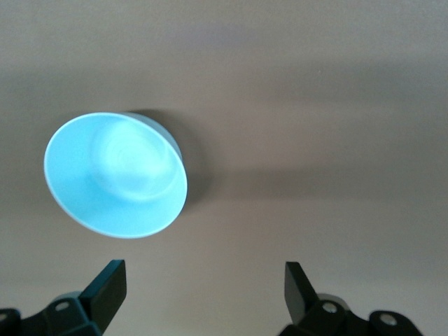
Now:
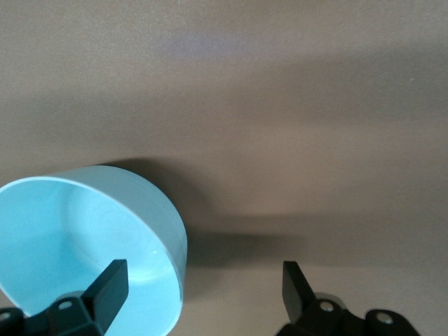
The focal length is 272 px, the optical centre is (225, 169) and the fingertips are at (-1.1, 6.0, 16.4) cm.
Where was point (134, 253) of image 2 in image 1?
[142, 179]
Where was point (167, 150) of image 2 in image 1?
[175, 106]
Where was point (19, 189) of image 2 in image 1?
[68, 129]
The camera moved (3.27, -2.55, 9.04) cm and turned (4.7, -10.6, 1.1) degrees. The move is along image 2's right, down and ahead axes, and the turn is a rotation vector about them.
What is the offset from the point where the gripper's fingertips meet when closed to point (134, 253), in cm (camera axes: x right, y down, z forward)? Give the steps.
Same point in image 1: (142, 179)
Lens distortion: small
With the camera's turn undone = (142, 179) rotated by (-4.7, 10.6, -1.1) degrees = (195, 202)
Shift in x = 195 − 134 = 61 px
Pixels from centre = 195 − 225 = -30 px
Depth = (focal length × move right − pixels from centre × move ahead) ÷ shift = (272 × 3.27 − (-30) × 9.04) ÷ 61 = (889.44 − (-271.2)) ÷ 61 = 1160.64 ÷ 61 = 19.0 cm
Right of the camera = (x − centre x) × depth ÷ focal length = (134 − 225) × 19.0 ÷ 272 = -6.4 cm
Down from the camera = (y − centre y) × depth ÷ focal length = (253 − 169) × 19.0 ÷ 272 = 5.9 cm
From the fingertips = (right, down, depth) − fingertips = (-6.4, 5.9, 19.0) − (-1.1, 6.0, 16.4) = (-5.3, -0.1, 2.6) cm
Would the fingertips close on that exact spot? no
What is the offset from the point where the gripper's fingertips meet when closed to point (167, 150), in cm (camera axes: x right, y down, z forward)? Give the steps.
Same point in image 1: (175, 106)
Lens distortion: small
With the camera's turn undone = (175, 106) rotated by (-4.7, 10.6, -1.1) degrees = (225, 130)
Shift in x = 225 − 167 = 58 px
Pixels from centre = 225 − 225 = 0 px
Depth = (focal length × move right − pixels from centre × move ahead) ÷ shift = (272 × 3.27 − 0 × 9.04) ÷ 58 = (889.44 − 0) ÷ 58 = 889.44 ÷ 58 = 15.3 cm
Right of the camera = (x − centre x) × depth ÷ focal length = (167 − 225) × 15.3 ÷ 272 = -3.3 cm
Down from the camera = (y − centre y) × depth ÷ focal length = (150 − 169) × 15.3 ÷ 272 = -1.1 cm
From the fingertips = (right, down, depth) − fingertips = (-3.3, -1.1, 15.3) − (-1.1, 6.0, 16.4) = (-2.2, -7.1, -1.1) cm
Would the fingertips close on that exact spot? no
